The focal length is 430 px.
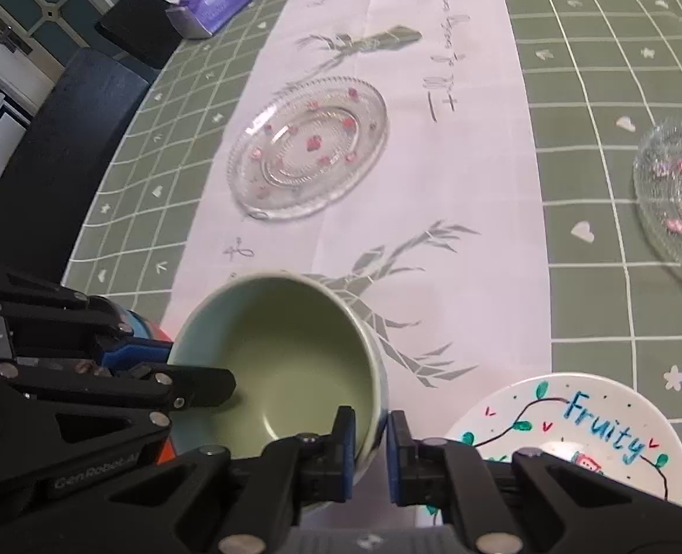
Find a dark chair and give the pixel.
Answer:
[74, 137]

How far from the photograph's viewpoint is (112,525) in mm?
54

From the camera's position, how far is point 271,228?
1.144 ft

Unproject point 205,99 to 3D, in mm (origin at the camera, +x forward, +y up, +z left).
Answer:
(499, 222, 170)

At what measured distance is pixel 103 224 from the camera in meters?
0.471

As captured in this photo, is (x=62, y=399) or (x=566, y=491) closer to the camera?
(x=566, y=491)

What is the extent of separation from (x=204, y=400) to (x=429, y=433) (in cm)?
12.8

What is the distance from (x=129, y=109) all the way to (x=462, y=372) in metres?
0.632

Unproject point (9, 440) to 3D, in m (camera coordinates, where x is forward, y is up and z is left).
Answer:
(0.080, -0.038, 0.083)

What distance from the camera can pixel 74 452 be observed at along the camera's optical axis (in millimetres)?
92

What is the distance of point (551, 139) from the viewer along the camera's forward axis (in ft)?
0.933

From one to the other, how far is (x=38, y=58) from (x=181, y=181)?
70.37 inches

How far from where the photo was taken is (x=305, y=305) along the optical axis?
0.574 feet

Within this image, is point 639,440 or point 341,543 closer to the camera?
point 341,543

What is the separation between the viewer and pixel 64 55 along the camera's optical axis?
1428mm

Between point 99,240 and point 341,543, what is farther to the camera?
point 99,240

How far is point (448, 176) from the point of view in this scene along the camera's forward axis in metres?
0.303

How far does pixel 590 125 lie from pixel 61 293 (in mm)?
348
